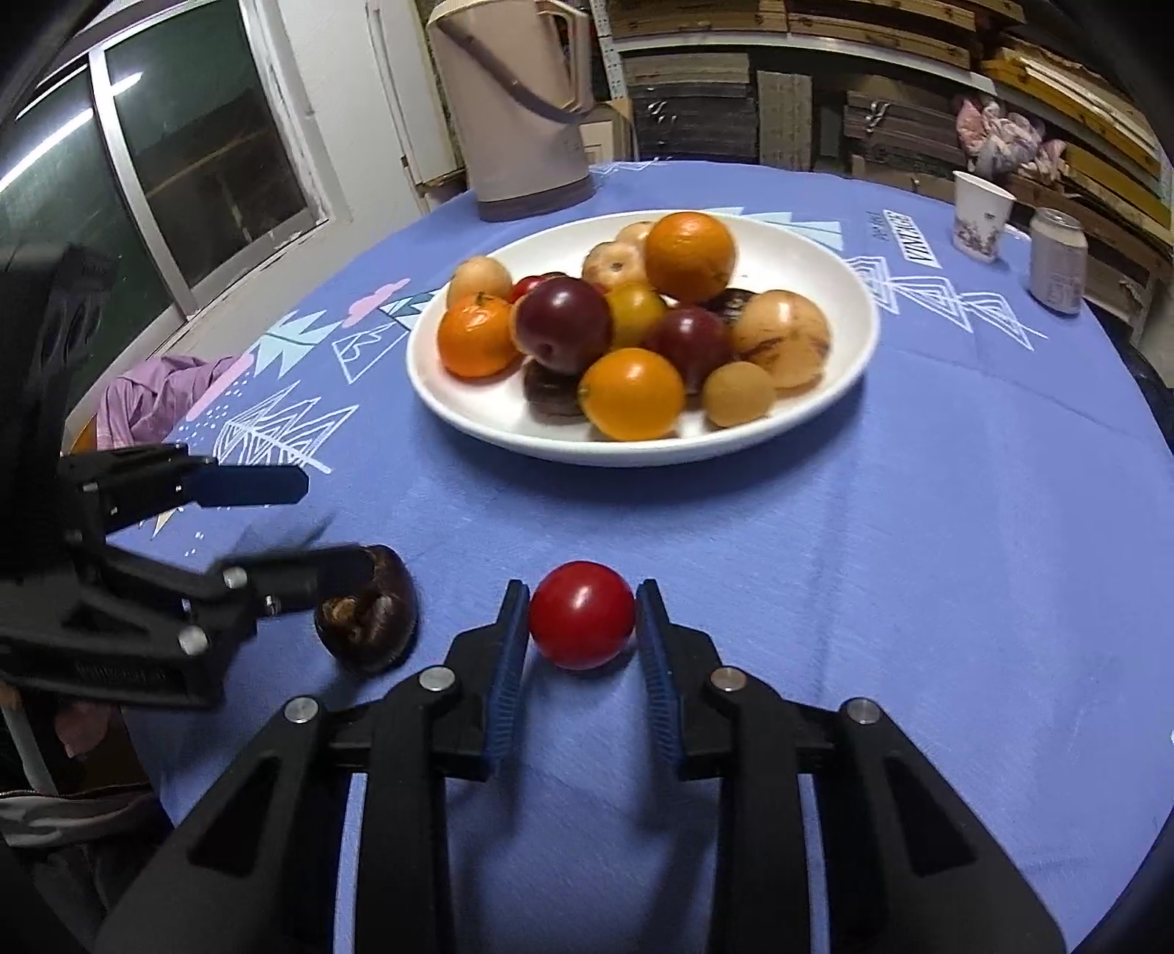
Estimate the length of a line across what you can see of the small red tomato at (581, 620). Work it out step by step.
Actual size ≈ 3.0 cm
Edge pixels: (581, 561), (581, 669)
Size in pixels = 669 − 561 = 108 px
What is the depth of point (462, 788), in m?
0.12
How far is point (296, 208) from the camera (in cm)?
105.8
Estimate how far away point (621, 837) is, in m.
0.10
